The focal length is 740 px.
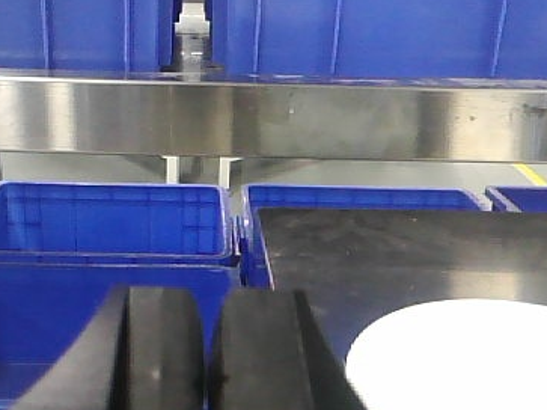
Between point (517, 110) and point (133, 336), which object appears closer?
point (133, 336)

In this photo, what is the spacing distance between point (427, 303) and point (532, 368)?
8.9cm

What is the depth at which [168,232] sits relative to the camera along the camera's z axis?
1.398 m

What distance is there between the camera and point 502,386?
1.265ft

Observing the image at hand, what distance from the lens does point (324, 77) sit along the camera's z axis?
628 millimetres

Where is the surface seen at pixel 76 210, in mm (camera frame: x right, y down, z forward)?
(-368, 11, 1365)

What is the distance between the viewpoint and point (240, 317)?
10.5 centimetres

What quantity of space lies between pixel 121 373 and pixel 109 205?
4.283 ft

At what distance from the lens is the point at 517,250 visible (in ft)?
1.858

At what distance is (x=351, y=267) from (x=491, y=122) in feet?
0.573

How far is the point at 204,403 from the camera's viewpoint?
0.316 ft

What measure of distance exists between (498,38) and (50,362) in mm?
791

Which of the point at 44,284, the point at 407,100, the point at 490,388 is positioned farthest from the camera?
the point at 44,284

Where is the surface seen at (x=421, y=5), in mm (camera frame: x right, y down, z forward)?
(121, -166, 633)

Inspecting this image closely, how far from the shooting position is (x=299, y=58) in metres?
0.636

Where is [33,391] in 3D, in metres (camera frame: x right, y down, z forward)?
(-0.028, 0.022, 0.086)

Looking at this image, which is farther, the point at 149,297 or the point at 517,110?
the point at 517,110

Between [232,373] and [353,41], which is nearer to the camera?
[232,373]

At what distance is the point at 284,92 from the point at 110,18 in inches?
6.06

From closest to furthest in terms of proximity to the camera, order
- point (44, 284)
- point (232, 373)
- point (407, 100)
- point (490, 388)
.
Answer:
point (232, 373) < point (490, 388) < point (407, 100) < point (44, 284)

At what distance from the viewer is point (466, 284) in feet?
1.665

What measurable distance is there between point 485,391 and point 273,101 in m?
0.276

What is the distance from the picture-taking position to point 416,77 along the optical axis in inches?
25.55
